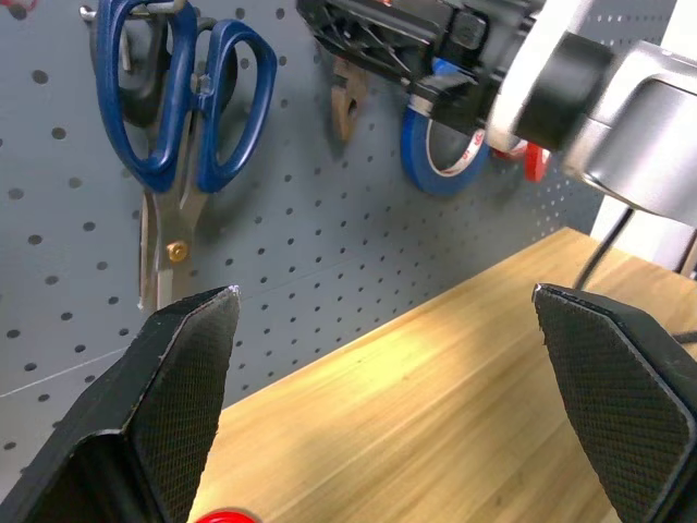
Q: distance between the spot at pixel (41, 264) and the spot at pixel (383, 489) (cm)? Format: JSON
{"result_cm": 25.7}
How far is the spot at pixel (90, 275) from where the picture was taken (cm)? Format: JSON
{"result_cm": 24.1}
how far is the spot at pixel (451, 113) from the spot at pixel (90, 275) in real life
I need it in cm. Format: JSON
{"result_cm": 21.0}
Please tell me whether the spot at pixel (513, 36) or the spot at pixel (61, 32) is farther from the camera. Format: JSON
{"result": "spot at pixel (61, 32)"}
What distance is the spot at pixel (488, 253) from the camera at (cm)? Format: JSON
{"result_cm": 51.5}
Estimate how far from the lens the spot at pixel (41, 264) is. I need it in cm. Format: JSON
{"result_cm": 22.4}
